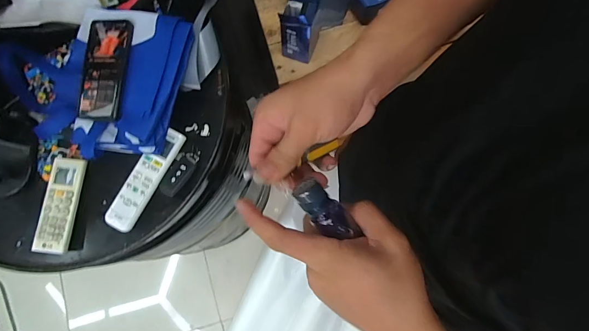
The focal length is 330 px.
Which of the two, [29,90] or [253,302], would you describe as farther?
[253,302]

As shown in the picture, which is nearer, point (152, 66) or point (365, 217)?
point (365, 217)

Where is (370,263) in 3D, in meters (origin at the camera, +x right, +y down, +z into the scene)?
(0.055, 0.071, 0.241)

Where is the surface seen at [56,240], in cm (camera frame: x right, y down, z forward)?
(-36.8, 11.7, 50.6)

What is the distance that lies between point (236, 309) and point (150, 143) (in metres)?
1.007

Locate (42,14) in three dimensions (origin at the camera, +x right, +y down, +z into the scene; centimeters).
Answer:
(-41.2, -24.6, 53.9)

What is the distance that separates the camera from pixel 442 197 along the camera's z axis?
25.3cm

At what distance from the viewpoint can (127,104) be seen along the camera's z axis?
0.529 meters

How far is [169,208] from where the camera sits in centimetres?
53.5

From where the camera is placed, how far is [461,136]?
23.8cm

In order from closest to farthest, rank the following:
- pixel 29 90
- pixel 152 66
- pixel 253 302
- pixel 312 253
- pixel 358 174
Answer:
1. pixel 312 253
2. pixel 358 174
3. pixel 152 66
4. pixel 29 90
5. pixel 253 302

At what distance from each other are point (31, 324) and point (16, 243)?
1224mm

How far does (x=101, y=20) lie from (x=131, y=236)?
362 mm

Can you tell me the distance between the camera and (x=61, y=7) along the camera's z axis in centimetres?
54.5

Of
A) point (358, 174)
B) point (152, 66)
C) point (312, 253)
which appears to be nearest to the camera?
point (312, 253)

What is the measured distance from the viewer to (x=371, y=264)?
240 millimetres

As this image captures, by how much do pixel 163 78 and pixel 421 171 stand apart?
415 millimetres

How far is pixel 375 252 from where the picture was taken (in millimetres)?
249

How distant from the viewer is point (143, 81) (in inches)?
20.70

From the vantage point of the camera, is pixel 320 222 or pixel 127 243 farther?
pixel 127 243

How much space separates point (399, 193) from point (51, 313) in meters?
1.765

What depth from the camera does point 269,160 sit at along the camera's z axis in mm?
278

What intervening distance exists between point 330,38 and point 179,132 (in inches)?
16.16
